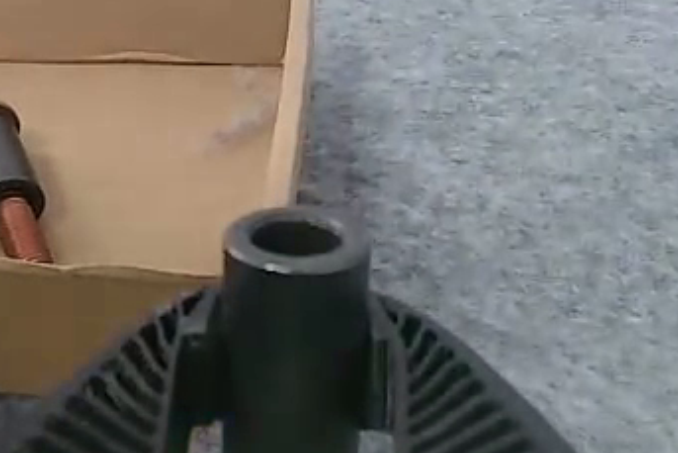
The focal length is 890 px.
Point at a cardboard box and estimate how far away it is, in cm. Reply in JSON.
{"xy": [87, 10], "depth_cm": 30.6}
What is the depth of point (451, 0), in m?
0.377
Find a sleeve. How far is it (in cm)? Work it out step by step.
Pixel: (293, 345)
Edges: (218, 359), (372, 359)
Size in the image = 372 - 218 = 154 px
Actual size ≈ 2.0 cm
Distance from the camera = focal length * actual size / size in the image = 890 * 2.0 / 154 = 11.6 cm
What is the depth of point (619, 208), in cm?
25.5
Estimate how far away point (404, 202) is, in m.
0.255
